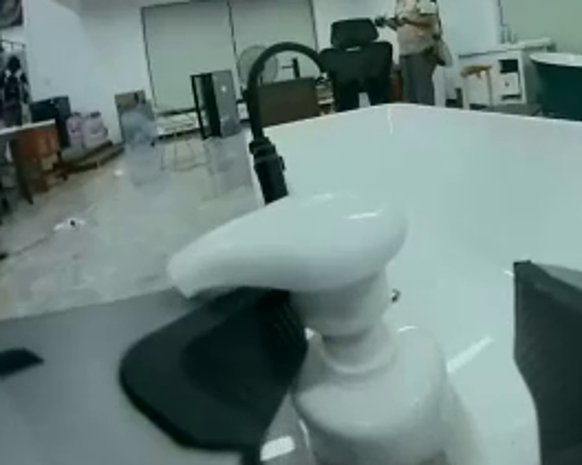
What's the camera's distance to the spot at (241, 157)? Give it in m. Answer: Around 4.014 meters
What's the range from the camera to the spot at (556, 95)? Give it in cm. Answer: Around 199.2 centimeters
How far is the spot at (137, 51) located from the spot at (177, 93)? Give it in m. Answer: Around 1.185 meters
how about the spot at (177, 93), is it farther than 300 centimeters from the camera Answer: Yes
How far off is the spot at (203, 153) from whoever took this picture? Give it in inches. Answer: Around 184.1 inches
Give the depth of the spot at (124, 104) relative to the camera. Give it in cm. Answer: Around 664.2 centimeters
